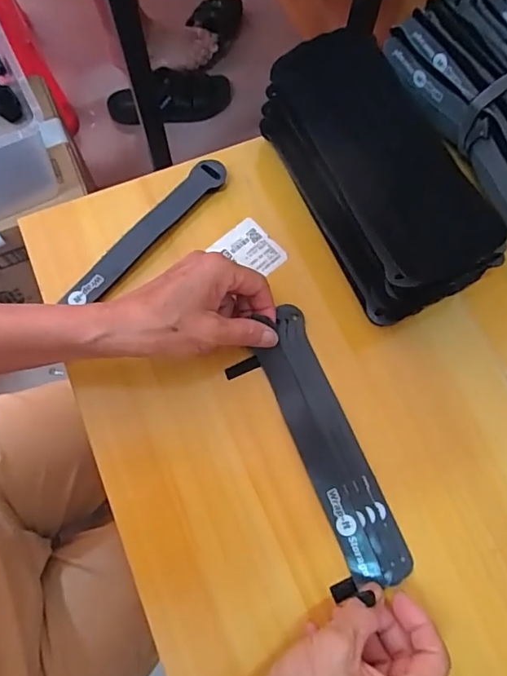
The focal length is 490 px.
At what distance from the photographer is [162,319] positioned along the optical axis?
0.302 meters

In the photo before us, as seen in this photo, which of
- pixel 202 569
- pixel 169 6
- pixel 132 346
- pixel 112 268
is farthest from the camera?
pixel 169 6

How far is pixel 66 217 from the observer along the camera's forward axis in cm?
39.9

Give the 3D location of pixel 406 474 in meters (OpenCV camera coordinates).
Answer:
(0.107, 0.096, 0.348)

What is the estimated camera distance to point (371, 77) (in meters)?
0.346

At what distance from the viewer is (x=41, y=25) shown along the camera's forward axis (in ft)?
3.635

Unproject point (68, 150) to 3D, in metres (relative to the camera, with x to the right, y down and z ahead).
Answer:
(-0.260, -0.263, 0.681)

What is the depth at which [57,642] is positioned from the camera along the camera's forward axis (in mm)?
399

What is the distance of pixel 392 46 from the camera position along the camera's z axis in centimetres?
38.5

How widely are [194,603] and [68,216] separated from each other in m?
0.303

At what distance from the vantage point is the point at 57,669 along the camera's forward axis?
38.9cm

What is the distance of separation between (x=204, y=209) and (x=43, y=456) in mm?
254

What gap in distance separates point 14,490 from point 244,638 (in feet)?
0.760

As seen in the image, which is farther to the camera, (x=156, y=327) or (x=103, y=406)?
(x=103, y=406)

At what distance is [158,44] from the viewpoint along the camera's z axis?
1024mm

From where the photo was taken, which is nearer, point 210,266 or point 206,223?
point 210,266

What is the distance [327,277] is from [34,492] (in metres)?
0.310

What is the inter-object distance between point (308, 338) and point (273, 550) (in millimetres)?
149

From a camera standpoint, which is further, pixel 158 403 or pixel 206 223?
pixel 206 223

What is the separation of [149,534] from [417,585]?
0.592ft

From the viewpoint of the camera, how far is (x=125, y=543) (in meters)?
0.339

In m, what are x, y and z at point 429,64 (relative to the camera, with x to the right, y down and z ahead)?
(0.136, -0.213, 0.371)

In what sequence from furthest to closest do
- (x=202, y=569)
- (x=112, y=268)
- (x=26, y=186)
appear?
(x=26, y=186)
(x=112, y=268)
(x=202, y=569)
